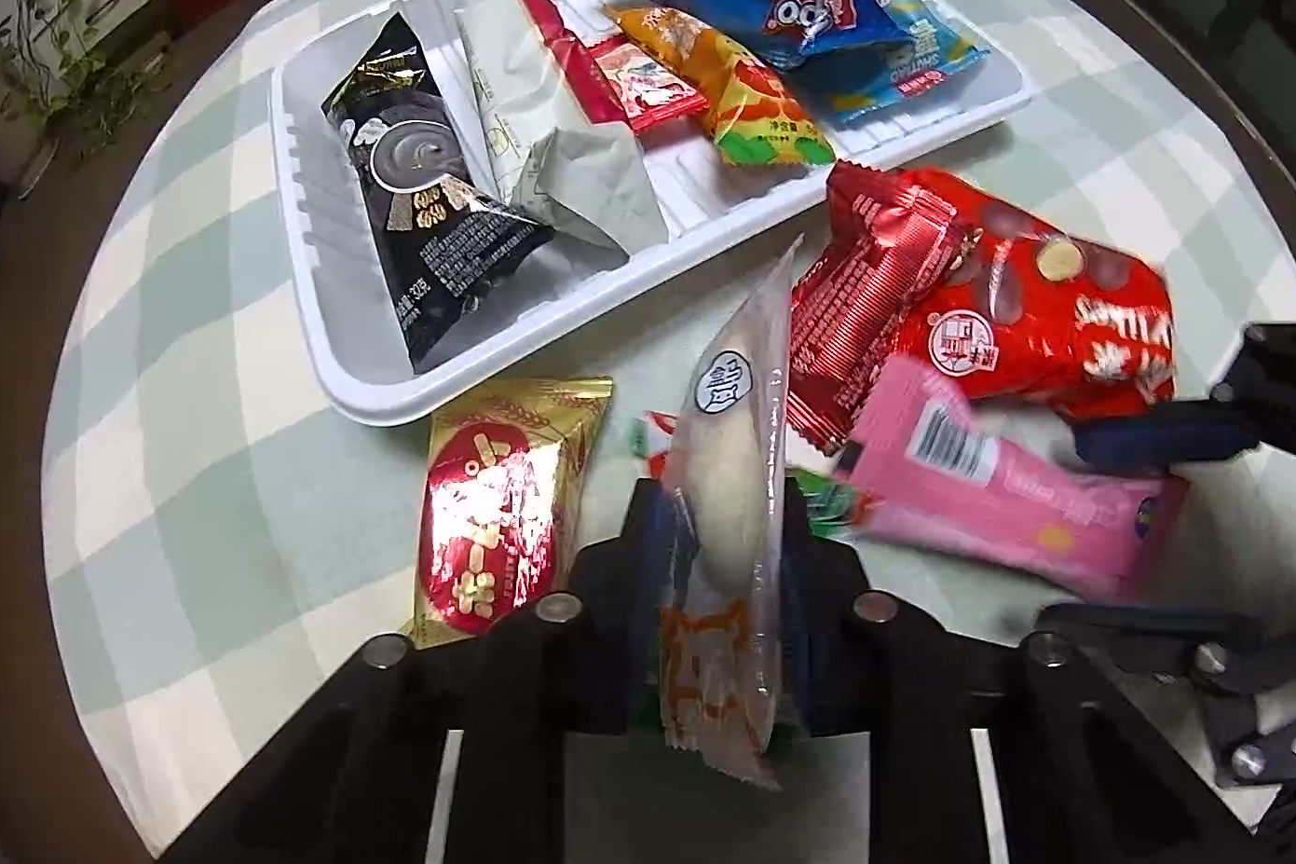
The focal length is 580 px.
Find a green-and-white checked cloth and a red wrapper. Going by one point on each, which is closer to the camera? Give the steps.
Green-and-white checked cloth: at (264, 571), depth ≈ 11.9 cm
Red wrapper: at (895, 235), depth ≈ 14.1 cm
Depths: 11.9 < 14.1
Closer to the camera: green-and-white checked cloth
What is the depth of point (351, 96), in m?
0.16
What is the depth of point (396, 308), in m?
0.14
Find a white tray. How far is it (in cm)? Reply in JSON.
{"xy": [341, 256], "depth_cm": 14.7}
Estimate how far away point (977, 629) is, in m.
0.14
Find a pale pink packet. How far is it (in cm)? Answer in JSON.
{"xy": [936, 484], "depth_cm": 13.2}
